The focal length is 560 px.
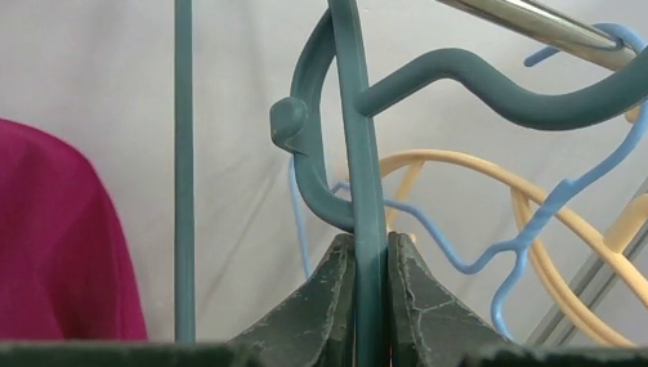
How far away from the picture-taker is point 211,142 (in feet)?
1.278

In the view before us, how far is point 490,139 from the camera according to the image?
1.535ft

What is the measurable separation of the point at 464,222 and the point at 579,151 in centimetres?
13.0

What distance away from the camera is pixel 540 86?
1.510ft

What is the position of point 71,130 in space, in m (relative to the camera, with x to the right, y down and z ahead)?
(-0.152, -0.032, 0.355)

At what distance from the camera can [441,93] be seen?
1.409ft

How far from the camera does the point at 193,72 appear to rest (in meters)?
0.359

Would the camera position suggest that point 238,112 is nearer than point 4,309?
No

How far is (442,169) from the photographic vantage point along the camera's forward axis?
1.531ft

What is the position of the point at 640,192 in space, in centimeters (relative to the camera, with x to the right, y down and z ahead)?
(33.5, 1.0, 55.7)

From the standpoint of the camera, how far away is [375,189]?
0.429 feet

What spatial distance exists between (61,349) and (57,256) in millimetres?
274

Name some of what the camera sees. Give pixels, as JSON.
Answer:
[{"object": "thin hanger", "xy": [354, 126]}]

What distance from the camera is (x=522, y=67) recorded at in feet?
1.462

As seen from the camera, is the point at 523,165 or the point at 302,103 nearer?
the point at 302,103

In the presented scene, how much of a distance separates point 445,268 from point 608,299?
21.2 cm

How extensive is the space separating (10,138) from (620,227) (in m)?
0.259

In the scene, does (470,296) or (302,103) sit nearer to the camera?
(302,103)
